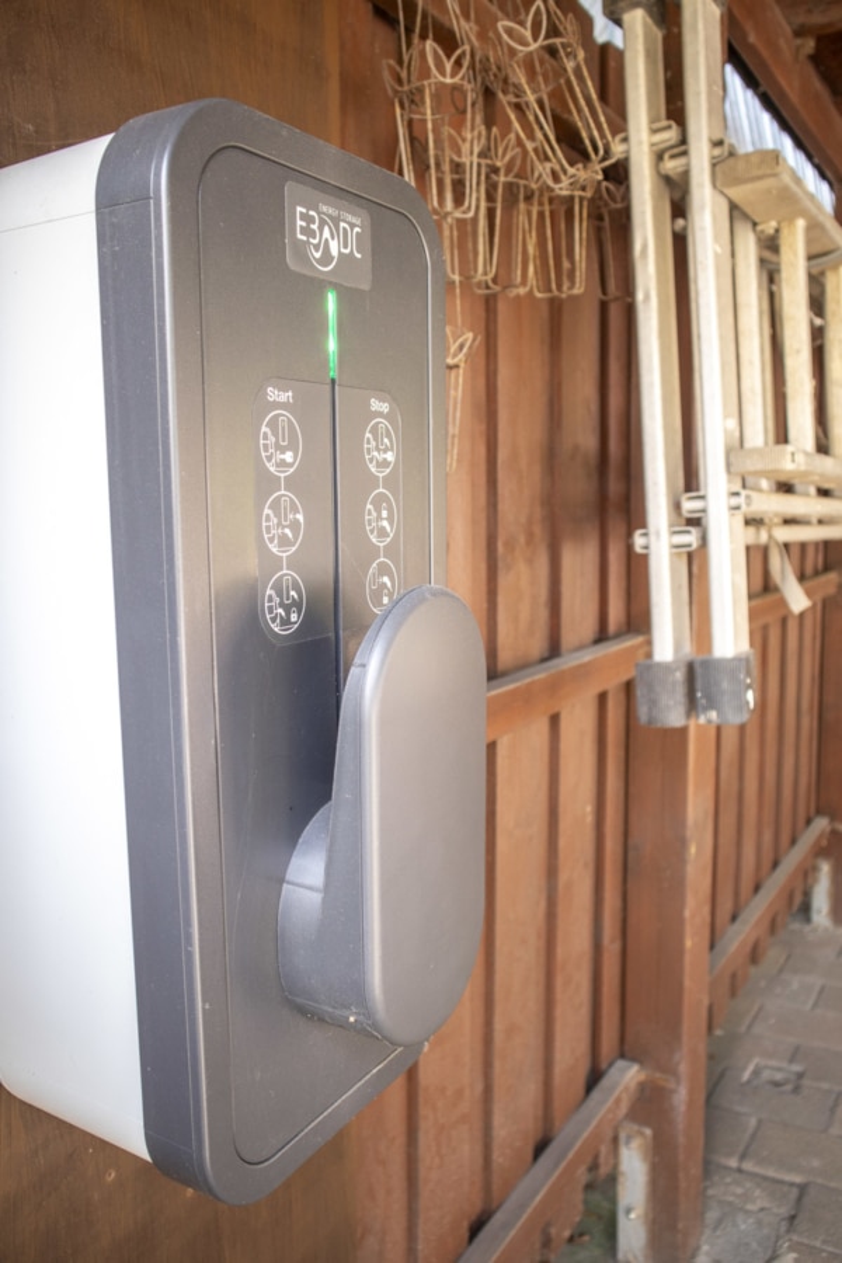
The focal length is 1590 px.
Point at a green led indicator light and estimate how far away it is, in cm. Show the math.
Location: (331, 334)
Opposite edges: (331, 289), (331, 381)
Apparent size = 381 - 289 = 92 px
True size ~ 4.2 cm
Distance = focal length * true size / apparent size = 1590 * 4.2 / 92 = 72.6 cm
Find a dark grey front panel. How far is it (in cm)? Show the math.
Location: (250, 590)
Opposite edges: (225, 1196), (267, 127)
Apparent size = sqrt((267 - 225)**2 + (1196 - 127)**2) = 1070 px
True size ~ 47.9 cm
Distance = focal length * true size / apparent size = 1590 * 47.9 / 1070 = 71.2 cm
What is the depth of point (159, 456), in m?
0.683
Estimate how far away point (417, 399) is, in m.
0.774
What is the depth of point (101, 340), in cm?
69.3
